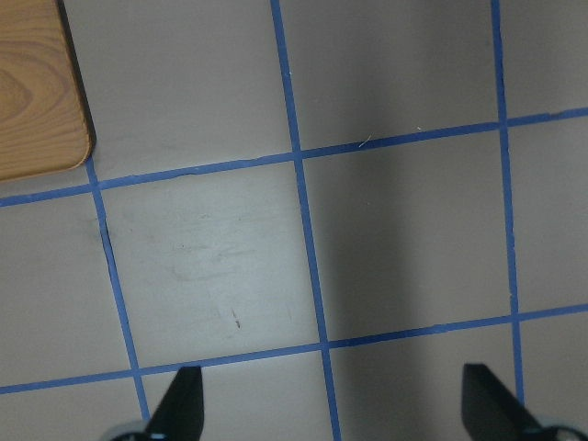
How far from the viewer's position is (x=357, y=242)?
51.2cm

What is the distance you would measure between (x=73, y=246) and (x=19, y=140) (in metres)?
0.14

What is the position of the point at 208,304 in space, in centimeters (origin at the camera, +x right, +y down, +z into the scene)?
(-11.1, 10.5, 52.3)

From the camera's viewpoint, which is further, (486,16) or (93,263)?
(93,263)

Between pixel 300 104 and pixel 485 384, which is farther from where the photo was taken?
pixel 300 104

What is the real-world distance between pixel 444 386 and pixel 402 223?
22.0 cm

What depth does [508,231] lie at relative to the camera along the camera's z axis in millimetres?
511

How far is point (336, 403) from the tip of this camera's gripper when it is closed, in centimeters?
42.6

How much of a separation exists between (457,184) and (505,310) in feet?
0.56

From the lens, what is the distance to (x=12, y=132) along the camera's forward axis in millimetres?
485

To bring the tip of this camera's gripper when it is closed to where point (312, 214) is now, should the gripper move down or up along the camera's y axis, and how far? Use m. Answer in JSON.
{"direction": "up", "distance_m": 0.065}

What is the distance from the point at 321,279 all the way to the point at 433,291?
139mm

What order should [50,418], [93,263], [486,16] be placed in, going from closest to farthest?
[486,16] < [93,263] < [50,418]

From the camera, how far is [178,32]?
47.1cm

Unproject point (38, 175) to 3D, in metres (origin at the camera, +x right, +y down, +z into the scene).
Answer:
(-0.303, -0.051, 0.494)

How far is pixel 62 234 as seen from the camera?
19.98 inches

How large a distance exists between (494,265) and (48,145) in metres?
0.55

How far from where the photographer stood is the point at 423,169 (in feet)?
1.63

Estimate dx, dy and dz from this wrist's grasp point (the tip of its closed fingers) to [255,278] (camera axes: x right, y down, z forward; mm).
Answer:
(-63, 14, 358)

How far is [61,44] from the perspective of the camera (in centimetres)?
47.0

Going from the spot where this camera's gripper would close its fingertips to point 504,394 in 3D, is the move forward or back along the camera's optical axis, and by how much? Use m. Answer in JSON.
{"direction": "back", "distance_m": 0.038}

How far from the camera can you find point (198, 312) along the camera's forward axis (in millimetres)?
525

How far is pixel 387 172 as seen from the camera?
0.50 m

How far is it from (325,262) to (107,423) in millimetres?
353

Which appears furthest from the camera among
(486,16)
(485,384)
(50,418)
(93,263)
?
(50,418)

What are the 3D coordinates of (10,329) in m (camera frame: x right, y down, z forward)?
(-0.358, 0.137, 0.526)

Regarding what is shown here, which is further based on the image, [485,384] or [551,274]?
[551,274]
